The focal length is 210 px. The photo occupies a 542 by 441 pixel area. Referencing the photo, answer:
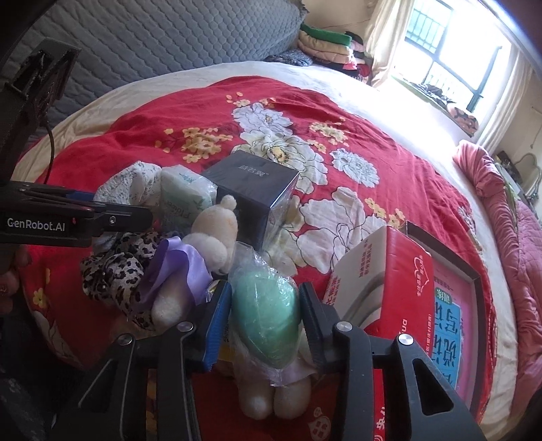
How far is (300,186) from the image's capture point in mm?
279

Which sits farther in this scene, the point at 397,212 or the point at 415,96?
the point at 415,96

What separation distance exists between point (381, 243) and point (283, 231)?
0.12m

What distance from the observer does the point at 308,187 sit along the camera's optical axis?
0.921 feet

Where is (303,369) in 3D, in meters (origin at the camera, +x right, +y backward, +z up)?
(0.022, -0.108, -0.084)

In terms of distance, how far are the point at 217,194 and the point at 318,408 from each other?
0.561 ft

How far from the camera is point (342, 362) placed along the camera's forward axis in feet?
0.21

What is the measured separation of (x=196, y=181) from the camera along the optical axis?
6.04 inches

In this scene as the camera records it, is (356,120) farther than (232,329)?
Yes

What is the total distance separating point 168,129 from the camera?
0.30 m

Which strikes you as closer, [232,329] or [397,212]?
[232,329]

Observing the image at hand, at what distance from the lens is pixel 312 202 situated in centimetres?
26.2

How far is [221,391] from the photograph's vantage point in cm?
12.4

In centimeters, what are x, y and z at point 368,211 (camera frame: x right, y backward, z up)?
(14.4, -27.2, 2.9)

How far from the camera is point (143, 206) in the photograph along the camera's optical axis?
0.14m

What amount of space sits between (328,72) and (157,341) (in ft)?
5.25

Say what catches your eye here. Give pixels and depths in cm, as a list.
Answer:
- dark box (254, 193): 16.8 cm
- plush bear (211, 234): 13.1 cm
- red-and-white carton (382, 281): 11.5 cm
- bed (135, 135): 27.8 cm
- tissue pack (184, 196): 15.2 cm

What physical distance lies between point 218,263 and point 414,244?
0.494ft
